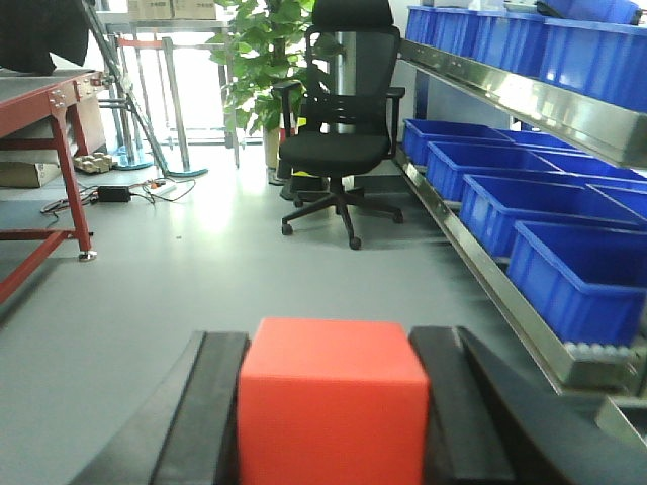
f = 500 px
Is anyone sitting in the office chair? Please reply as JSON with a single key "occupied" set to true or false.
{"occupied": false}

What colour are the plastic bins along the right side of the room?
Blue

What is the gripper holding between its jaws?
A bright red block is held between the gripper's dark jaws.

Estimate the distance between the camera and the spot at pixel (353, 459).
around 0.09 m

